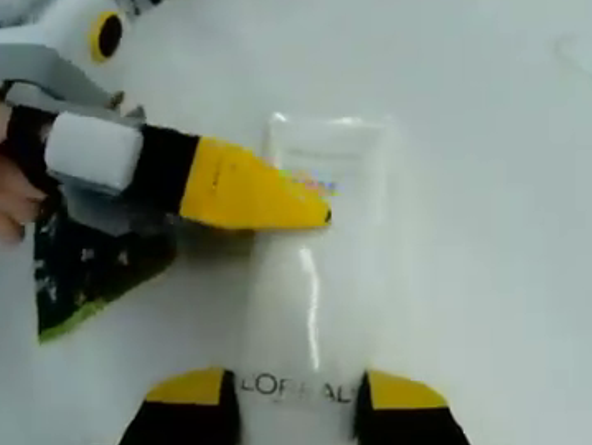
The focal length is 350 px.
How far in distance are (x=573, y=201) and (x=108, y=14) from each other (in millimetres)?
251

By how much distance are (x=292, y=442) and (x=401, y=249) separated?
0.089 m

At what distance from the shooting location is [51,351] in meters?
0.165

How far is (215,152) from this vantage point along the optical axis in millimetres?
110

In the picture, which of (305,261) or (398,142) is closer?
(305,261)

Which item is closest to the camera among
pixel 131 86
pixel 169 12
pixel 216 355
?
pixel 216 355

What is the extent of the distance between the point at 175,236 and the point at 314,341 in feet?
0.340

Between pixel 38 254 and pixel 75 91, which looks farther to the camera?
pixel 38 254

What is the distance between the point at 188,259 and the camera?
0.560 ft

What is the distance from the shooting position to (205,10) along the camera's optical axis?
0.336m

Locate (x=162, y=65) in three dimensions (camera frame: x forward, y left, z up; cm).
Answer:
(29.0, 12.7, 14.8)

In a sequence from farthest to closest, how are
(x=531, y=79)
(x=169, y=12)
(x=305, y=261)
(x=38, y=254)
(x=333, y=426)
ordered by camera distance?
(x=169, y=12) > (x=38, y=254) > (x=531, y=79) > (x=305, y=261) > (x=333, y=426)

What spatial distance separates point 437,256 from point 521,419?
0.078 meters

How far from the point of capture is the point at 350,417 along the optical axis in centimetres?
9.8

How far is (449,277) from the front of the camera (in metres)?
0.133

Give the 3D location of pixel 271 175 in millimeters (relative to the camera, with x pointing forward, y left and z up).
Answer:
(118, 8, 16)

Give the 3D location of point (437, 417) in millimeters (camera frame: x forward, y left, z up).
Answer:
(76, -37, -52)

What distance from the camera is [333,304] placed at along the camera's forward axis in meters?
0.115

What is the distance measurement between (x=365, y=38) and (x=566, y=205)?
177mm

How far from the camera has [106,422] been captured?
0.447ft

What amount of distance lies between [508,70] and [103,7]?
0.240 meters

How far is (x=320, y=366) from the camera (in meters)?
0.106

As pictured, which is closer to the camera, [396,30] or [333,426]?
[333,426]
